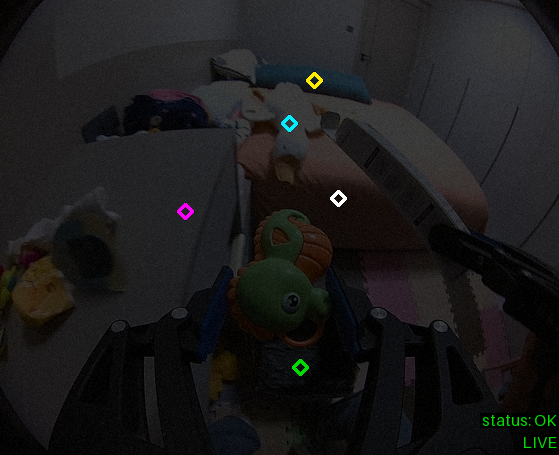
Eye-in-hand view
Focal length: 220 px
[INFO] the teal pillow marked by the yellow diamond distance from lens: 159.5 cm
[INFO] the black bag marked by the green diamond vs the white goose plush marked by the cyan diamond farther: the white goose plush
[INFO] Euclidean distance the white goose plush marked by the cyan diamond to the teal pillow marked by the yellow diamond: 108.4 cm
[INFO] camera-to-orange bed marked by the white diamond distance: 86.8 cm
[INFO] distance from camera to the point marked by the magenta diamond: 24.4 cm
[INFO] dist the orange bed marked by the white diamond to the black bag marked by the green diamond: 70.3 cm
